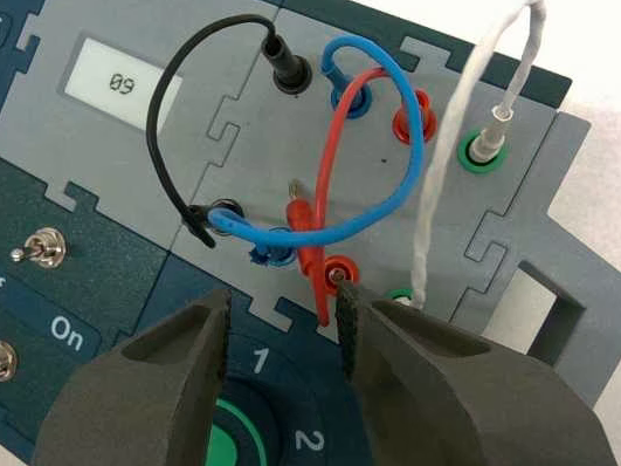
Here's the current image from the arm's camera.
<question>In this image, is the surface at x=102, y=120 over 42 cm away from the camera?
A) No B) Yes</question>
<answer>A</answer>
<question>Which is closest to the camera between the green-marked knob at x=226, y=453 and the surface at x=136, y=429?
A) the green-marked knob at x=226, y=453 B) the surface at x=136, y=429</question>
<answer>B</answer>
<question>Give me the range from the camera to the surface at x=476, y=102.
A) 16.5 cm B) 28.5 cm</question>
<answer>A</answer>
<question>Report the depth value at the surface at x=590, y=446.
A) 15.6 cm B) 7.6 cm C) 31.7 cm</question>
<answer>B</answer>
<question>What's the distance to the surface at x=377, y=330 from the camera position?
A) 4.5 cm B) 11.2 cm C) 7.1 cm D) 17.8 cm</question>
<answer>B</answer>
<question>Does the surface at x=315, y=395 sit beyond the 28 cm mark from the camera?
A) No B) Yes</question>
<answer>A</answer>
<question>What's the distance from my viewpoint to the surface at x=566, y=207?
A) 39.4 cm B) 64.5 cm C) 24.1 cm</question>
<answer>C</answer>
